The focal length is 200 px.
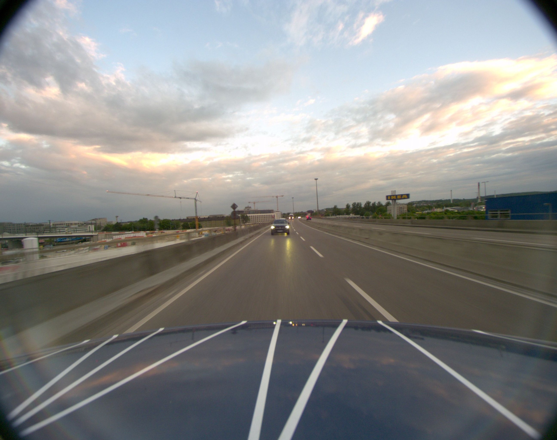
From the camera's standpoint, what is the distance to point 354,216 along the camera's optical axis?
42.5 metres

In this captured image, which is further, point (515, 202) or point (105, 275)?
point (515, 202)

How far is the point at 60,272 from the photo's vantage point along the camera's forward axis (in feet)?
29.0

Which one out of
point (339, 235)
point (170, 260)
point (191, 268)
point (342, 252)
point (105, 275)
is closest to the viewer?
point (105, 275)

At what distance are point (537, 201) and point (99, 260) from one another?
69249 millimetres

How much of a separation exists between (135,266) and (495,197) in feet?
228

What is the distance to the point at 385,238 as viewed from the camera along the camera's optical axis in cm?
1054

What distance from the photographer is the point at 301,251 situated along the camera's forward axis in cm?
979

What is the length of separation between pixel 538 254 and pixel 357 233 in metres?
13.3

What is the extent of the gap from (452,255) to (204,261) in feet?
28.0

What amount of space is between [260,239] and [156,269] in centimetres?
1161

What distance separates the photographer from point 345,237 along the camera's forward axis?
1524cm

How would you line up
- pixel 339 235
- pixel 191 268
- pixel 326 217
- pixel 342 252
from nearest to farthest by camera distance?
pixel 191 268
pixel 342 252
pixel 339 235
pixel 326 217

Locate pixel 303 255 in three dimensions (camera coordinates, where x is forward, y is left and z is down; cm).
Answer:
(865, -106, 148)

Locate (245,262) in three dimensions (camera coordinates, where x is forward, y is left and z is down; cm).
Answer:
(781, 138, 159)

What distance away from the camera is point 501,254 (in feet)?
6.36

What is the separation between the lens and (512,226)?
1275cm

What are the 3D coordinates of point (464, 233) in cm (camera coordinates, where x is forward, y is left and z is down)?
(1391, -1314, 81)

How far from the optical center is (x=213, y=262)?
757cm

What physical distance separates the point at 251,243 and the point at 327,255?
20.7ft

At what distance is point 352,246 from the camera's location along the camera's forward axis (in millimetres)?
11149

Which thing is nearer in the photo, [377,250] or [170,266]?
[170,266]

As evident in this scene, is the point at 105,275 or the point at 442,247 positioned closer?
the point at 105,275
